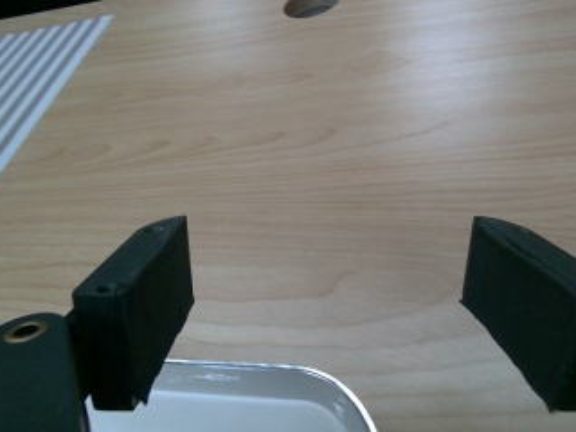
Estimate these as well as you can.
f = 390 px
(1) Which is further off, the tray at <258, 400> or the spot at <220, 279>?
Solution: The spot at <220, 279>
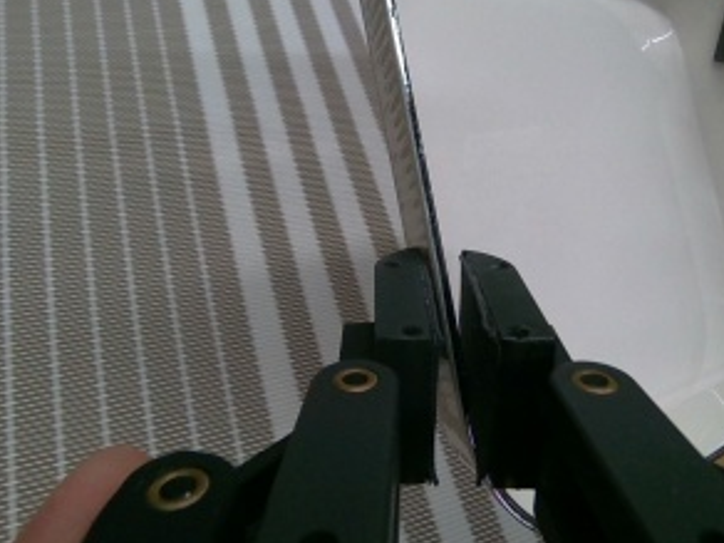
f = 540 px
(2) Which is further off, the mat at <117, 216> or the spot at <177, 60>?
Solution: The spot at <177, 60>
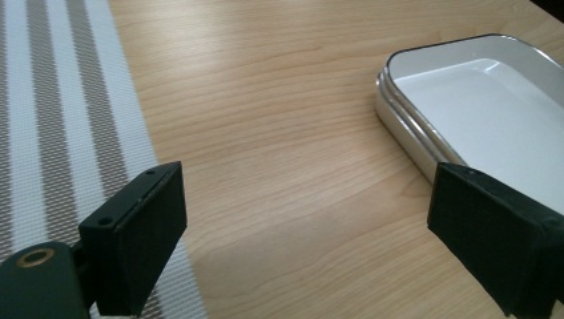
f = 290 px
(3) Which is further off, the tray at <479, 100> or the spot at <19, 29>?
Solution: The tray at <479, 100>
